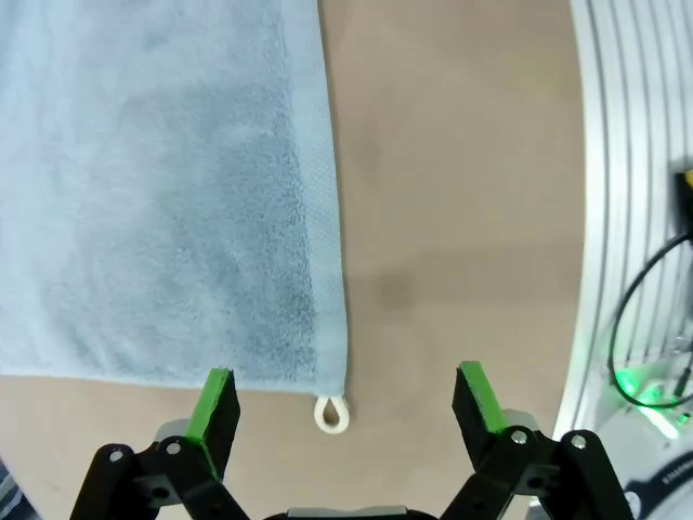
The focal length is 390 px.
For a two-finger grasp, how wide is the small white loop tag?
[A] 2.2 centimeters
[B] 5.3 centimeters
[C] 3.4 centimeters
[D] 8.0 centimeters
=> [A] 2.2 centimeters
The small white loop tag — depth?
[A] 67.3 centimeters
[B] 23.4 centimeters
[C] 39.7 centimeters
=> [B] 23.4 centimeters
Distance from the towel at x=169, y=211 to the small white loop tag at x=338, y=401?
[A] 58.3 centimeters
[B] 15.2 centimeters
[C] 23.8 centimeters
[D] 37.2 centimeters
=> [B] 15.2 centimeters
